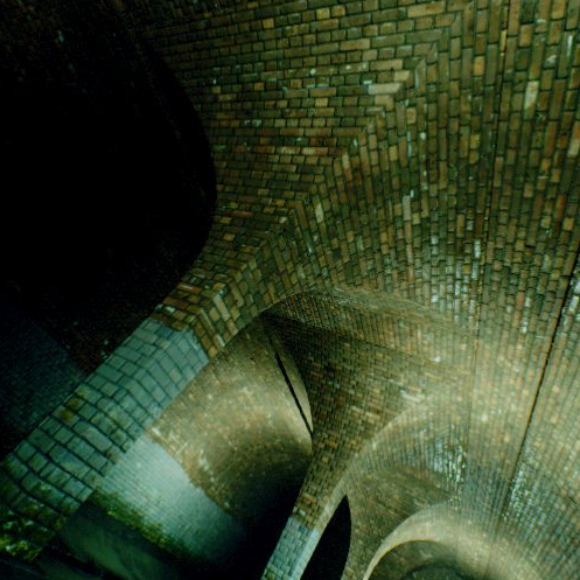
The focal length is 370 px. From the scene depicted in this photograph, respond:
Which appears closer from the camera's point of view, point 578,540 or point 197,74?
point 197,74

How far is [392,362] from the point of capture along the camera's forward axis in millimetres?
6354

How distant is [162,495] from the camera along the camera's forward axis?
34.9ft

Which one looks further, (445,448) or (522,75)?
(445,448)

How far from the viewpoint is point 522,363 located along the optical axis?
469 cm

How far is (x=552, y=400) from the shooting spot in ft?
16.2

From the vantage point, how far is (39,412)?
296 inches

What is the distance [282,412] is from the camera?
1099cm

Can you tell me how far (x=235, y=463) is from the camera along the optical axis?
41.8 ft

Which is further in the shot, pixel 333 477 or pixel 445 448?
pixel 445 448

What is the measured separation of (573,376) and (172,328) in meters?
4.69

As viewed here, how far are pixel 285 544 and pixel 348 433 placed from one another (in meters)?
1.96

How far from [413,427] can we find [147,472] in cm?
687

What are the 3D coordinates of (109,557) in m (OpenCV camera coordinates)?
(-3.72, 5.54, 8.58)

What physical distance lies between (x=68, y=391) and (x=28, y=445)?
5793 millimetres

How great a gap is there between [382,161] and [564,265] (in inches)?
82.2

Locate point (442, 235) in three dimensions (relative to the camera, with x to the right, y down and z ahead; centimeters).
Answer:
(172, -62, 400)

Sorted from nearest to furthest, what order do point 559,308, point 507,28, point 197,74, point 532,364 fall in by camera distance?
point 507,28 < point 559,308 < point 197,74 < point 532,364

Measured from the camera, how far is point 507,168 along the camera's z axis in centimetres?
316

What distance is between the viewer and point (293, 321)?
734 centimetres

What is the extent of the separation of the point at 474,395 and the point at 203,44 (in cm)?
601

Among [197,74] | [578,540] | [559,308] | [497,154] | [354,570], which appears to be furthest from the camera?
[354,570]

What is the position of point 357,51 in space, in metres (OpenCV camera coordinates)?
(0.61, -2.13, 3.15)
